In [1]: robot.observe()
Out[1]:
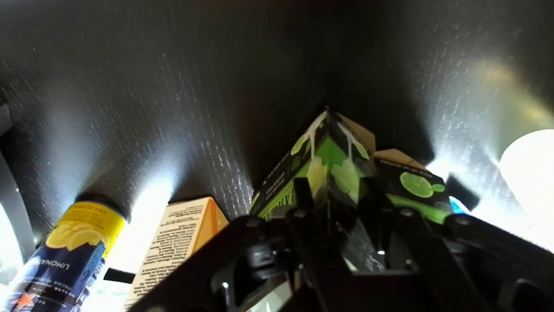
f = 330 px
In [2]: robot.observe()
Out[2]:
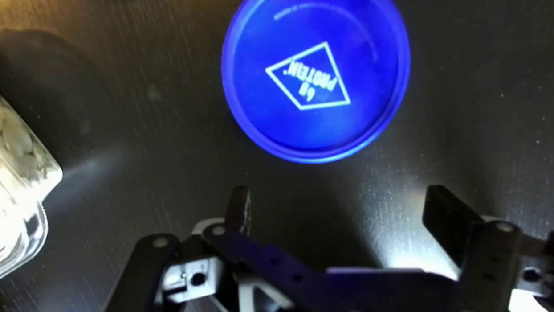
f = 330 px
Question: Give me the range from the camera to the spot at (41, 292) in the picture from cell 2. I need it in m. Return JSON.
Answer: {"estimate_m": 0.250}

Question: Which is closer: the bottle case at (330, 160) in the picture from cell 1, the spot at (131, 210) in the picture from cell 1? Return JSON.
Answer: {"estimate": "bottle case at (330, 160) in the picture from cell 1"}

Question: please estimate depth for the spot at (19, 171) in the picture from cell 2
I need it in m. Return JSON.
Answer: {"estimate_m": 0.178}

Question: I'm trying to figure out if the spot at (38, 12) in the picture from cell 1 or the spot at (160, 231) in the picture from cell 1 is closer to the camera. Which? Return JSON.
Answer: {"estimate": "spot at (38, 12) in the picture from cell 1"}

